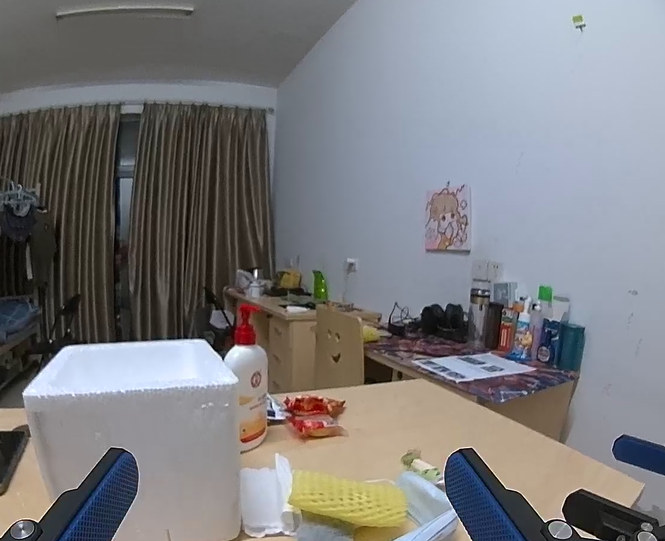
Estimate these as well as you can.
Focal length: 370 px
Q: How far into the scene is pixel (x=31, y=130), counting from the camera in feet? Tell me briefly.
A: Estimated at 8.7 feet.
Q: What's farther from the viewpoint: pixel (x=491, y=241) or pixel (x=47, y=316)? Tell me briefly.
A: Pixel (x=47, y=316).
Q: Find the real distance, not the image one, between pixel (x=491, y=241) and pixel (x=31, y=130). Report lengths in feet. Tell me briefly.
A: I'd say 13.6 feet.
Q: How much distance separates the camera from pixel (x=467, y=178) in feet? Tell me briefly.
A: Roughly 4.9 feet from the viewpoint.
Q: Measure pixel (x=47, y=321) to pixel (x=81, y=288), straight line. Report lengths in feet. Tell me briefly.
A: The distance is about 1.6 feet.
Q: Pixel (x=18, y=392) and pixel (x=47, y=321): how much farther off is the second one in feet? Tell me briefly.
A: Around 2.7 feet deeper.
